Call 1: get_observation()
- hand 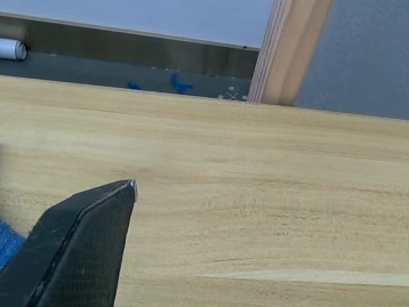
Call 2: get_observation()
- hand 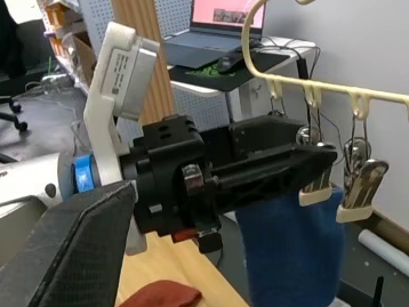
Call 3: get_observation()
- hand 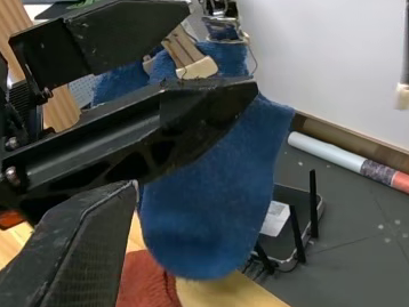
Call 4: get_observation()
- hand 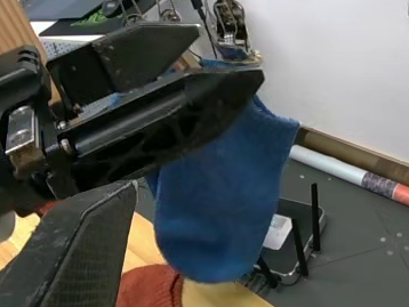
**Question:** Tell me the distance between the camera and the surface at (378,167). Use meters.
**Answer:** 1.209

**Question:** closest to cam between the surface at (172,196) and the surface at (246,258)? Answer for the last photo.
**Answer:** surface at (172,196)

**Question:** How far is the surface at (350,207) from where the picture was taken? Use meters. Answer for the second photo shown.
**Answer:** 0.236

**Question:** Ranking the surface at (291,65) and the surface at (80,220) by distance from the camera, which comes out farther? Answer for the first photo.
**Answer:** surface at (291,65)

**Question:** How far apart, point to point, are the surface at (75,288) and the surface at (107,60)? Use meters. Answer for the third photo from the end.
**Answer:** 0.155

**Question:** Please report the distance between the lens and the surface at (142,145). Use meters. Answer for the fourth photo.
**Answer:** 0.153

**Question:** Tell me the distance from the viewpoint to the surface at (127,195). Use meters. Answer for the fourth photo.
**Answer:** 0.098

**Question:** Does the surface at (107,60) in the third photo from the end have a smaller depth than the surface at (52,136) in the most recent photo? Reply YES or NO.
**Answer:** NO.

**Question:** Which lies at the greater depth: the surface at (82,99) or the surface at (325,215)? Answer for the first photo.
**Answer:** surface at (82,99)

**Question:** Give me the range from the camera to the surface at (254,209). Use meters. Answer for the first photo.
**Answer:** 0.180

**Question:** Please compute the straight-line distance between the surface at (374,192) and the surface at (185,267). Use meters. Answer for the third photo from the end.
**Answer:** 0.295

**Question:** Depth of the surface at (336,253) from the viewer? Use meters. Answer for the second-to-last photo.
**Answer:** 1.050

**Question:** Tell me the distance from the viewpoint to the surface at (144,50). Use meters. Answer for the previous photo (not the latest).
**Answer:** 0.206

